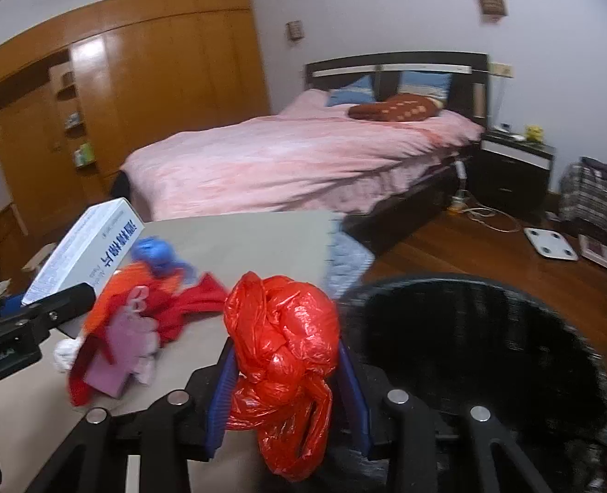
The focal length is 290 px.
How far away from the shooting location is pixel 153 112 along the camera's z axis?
2.601 metres

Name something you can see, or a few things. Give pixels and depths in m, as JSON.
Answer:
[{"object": "black bin", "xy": [495, 372], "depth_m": 0.258}, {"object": "red bag", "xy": [282, 348], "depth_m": 0.101}]

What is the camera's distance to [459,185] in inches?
58.93

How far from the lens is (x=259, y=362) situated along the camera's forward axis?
0.098 m

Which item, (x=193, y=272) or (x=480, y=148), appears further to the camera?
(x=480, y=148)

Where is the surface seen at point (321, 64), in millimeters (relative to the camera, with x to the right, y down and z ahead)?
(209, -1892, 2514)

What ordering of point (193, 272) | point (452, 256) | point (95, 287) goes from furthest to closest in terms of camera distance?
point (452, 256) → point (193, 272) → point (95, 287)

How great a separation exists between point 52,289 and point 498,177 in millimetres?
1925

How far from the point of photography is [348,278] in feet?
1.826

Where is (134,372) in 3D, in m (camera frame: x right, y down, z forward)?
(-0.177, 0.130, 0.238)

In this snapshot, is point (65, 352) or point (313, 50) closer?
point (65, 352)

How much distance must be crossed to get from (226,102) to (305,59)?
1.121 meters

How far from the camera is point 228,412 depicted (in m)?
0.082

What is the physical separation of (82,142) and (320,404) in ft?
11.709

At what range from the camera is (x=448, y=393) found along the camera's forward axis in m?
0.285

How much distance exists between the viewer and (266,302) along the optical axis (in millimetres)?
114

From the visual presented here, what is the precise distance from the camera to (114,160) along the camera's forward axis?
2.498 metres

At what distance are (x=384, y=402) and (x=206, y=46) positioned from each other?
3757mm
